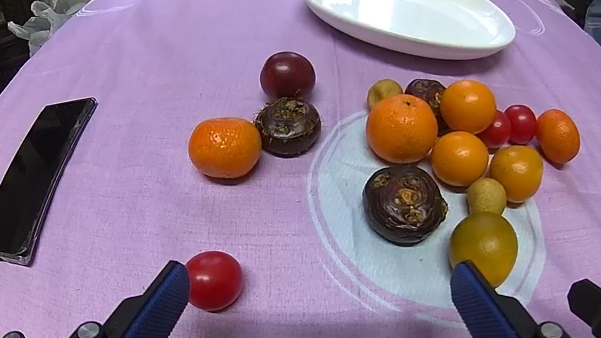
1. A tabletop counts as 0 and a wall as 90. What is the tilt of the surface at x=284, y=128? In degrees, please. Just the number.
14
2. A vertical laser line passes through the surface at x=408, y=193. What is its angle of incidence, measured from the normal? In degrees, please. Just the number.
7
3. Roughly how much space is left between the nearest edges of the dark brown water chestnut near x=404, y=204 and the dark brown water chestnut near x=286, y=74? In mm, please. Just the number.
81
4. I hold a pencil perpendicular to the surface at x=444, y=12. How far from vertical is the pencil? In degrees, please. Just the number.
4
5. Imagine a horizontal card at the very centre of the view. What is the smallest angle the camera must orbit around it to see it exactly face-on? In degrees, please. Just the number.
37
